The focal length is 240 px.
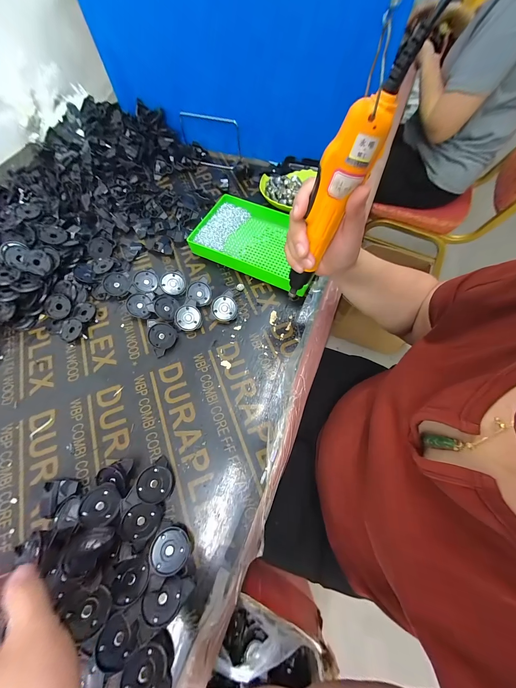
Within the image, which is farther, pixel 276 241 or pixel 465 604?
pixel 276 241

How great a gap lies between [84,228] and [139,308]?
0.252 meters

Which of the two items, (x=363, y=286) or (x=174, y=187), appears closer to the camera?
(x=363, y=286)

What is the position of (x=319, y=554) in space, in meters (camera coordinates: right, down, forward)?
(0.104, 0.359, 0.410)

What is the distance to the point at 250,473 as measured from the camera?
328 mm

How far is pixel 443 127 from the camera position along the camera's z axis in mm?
754

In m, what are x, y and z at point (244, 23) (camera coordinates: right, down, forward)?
(-0.017, -0.411, 0.308)

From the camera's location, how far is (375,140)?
0.196 metres

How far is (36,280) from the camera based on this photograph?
419mm

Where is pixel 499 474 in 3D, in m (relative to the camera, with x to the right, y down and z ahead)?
(0.175, 0.095, 0.174)

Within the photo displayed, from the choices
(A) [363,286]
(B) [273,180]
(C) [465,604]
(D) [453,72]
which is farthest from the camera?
(D) [453,72]

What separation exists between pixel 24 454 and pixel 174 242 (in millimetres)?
432

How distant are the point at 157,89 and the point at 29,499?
2.648 ft

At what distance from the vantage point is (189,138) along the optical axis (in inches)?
25.07

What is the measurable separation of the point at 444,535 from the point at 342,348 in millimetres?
1035

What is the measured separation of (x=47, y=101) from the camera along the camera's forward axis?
23.13 inches

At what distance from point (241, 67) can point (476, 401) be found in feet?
1.917

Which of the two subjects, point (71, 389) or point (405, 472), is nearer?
point (405, 472)

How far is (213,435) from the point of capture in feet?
1.147

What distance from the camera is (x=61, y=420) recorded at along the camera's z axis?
36.1 cm

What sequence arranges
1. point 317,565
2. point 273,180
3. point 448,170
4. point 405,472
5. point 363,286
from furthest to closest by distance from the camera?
point 448,170 > point 273,180 > point 317,565 > point 363,286 > point 405,472

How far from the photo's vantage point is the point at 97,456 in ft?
1.114

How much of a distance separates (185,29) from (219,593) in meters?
0.806
